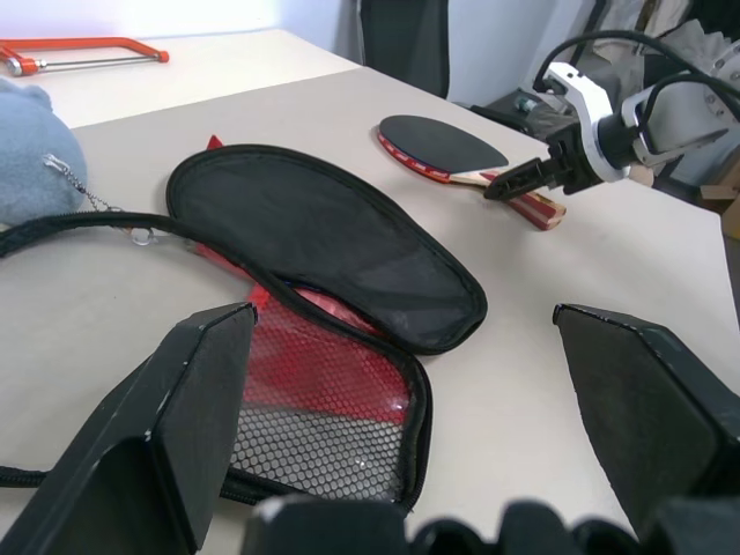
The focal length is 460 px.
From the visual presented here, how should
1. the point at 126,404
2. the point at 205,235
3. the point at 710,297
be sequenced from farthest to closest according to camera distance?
the point at 710,297 > the point at 205,235 > the point at 126,404

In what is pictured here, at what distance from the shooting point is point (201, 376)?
0.070 metres

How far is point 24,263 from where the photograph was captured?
0.277 meters

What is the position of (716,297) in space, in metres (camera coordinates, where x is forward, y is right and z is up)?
(0.429, 0.332, -0.016)

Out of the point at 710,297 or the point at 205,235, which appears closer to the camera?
the point at 205,235

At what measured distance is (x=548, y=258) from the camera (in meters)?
0.405

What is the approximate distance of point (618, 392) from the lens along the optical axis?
0.079m

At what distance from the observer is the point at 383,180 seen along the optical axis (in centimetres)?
46.0

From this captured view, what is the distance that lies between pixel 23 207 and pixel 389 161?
33.6 centimetres

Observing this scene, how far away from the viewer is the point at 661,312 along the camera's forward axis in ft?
1.251

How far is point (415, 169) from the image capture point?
49.5 centimetres

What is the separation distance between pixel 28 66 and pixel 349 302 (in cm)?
47.0

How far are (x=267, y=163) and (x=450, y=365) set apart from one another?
0.251 metres

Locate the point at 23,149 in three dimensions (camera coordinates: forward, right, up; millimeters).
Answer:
(276, -213, 81)

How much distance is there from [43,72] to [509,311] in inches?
21.68

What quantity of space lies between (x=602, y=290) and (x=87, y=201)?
41.7cm

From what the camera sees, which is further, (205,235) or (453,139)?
(453,139)

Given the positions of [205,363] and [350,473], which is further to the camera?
[350,473]

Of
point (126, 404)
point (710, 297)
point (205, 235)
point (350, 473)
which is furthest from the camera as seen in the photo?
point (710, 297)

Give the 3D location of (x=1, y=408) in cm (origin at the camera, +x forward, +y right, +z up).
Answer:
(21.0, -17.2, -6.0)

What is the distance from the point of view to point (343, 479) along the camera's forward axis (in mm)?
209

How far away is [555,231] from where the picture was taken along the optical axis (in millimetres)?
450

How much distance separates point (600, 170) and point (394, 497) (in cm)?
32.2
